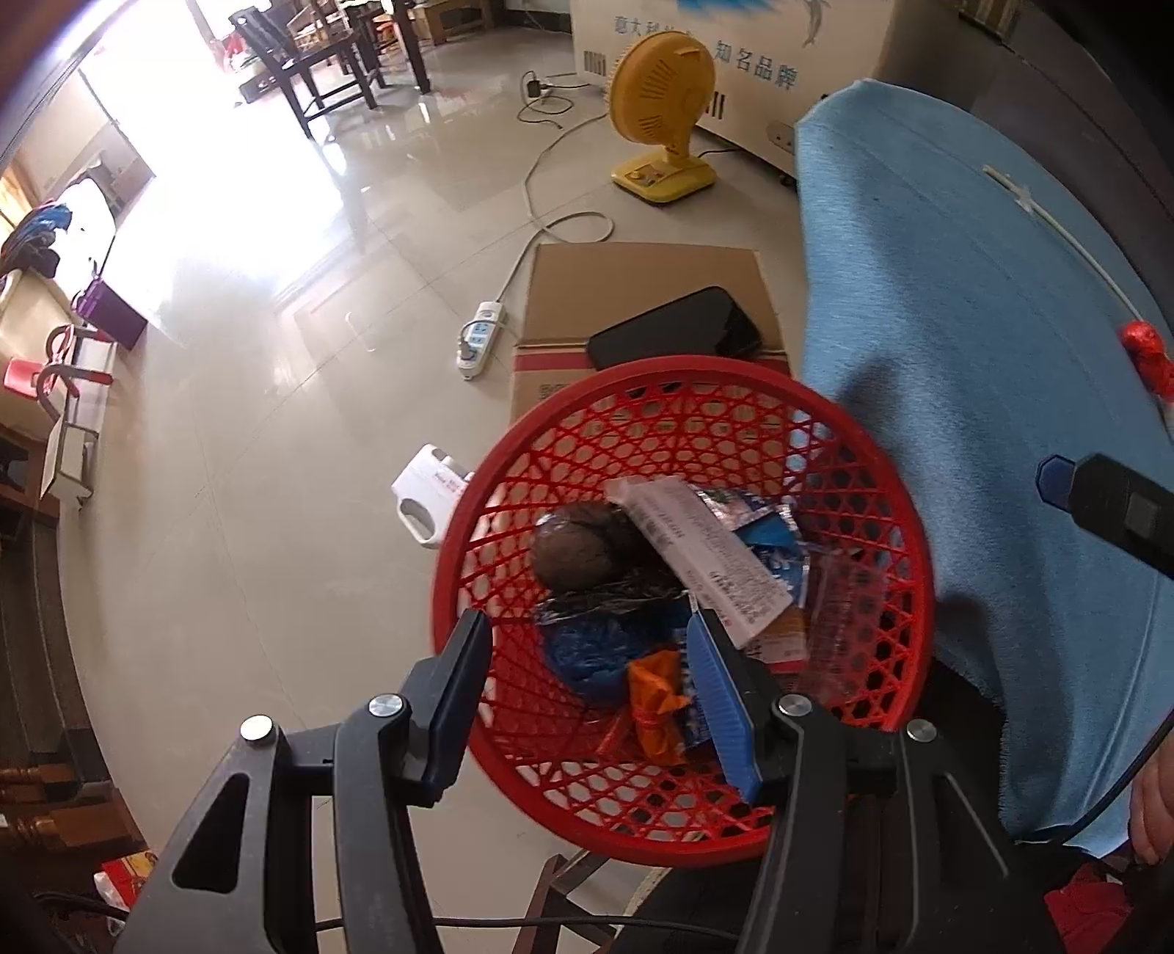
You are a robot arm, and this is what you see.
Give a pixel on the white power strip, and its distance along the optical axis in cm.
(481, 338), 79.6cm
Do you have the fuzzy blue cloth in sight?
yes
